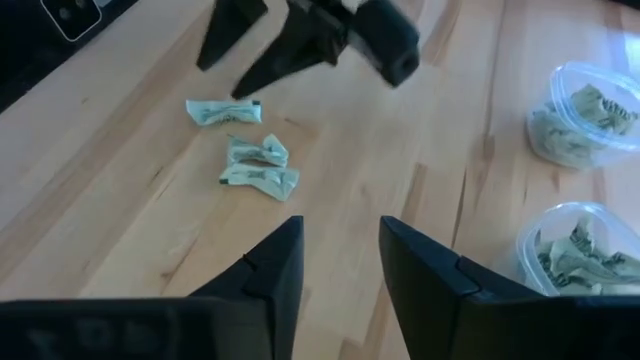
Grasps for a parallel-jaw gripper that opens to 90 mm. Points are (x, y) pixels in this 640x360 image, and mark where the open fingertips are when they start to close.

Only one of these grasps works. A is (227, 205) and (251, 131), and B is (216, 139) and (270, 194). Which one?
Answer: A

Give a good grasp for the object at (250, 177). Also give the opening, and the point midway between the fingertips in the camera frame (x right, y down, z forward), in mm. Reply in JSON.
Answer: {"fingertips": [[210, 199], [296, 144]], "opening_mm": 81, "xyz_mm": [-48, -6, 254]}

